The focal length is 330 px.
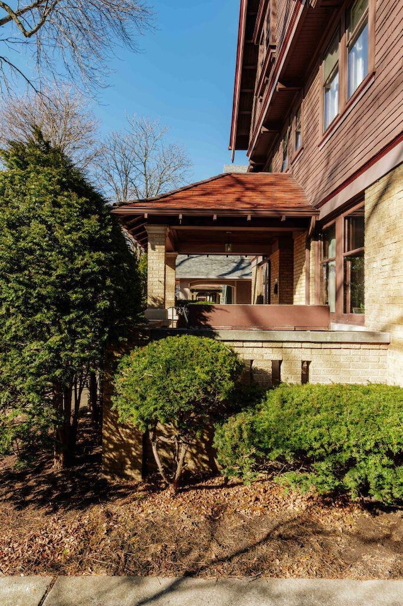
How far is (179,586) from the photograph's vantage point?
268cm

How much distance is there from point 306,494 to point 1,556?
3254 millimetres

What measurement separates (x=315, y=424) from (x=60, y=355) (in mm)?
2750

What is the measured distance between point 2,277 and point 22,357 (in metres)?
0.89

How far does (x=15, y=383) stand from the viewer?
139 inches

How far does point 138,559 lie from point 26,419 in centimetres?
180

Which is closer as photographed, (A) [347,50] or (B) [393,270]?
(B) [393,270]

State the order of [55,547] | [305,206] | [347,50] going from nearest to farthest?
[55,547]
[347,50]
[305,206]

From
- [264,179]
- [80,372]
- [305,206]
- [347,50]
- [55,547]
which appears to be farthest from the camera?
[264,179]

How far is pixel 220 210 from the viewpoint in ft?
23.5

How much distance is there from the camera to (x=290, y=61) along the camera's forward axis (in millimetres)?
7922

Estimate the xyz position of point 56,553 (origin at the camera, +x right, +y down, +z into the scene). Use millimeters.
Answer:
(-1345, 2316, 3076)

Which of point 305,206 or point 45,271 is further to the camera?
point 305,206

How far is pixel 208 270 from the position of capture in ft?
68.5

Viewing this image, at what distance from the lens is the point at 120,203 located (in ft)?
22.9

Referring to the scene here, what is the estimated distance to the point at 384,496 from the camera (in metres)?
3.21

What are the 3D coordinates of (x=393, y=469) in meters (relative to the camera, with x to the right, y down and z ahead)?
(1.86, 1.61, 3.22)

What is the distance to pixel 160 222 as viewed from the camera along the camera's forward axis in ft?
24.7

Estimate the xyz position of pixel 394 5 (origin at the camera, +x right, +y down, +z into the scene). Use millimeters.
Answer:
(2584, -3971, 4445)

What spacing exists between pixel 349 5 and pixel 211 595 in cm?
862

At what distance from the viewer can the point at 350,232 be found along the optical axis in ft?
20.3

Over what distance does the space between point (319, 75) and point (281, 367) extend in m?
6.69

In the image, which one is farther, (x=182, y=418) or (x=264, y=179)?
(x=264, y=179)
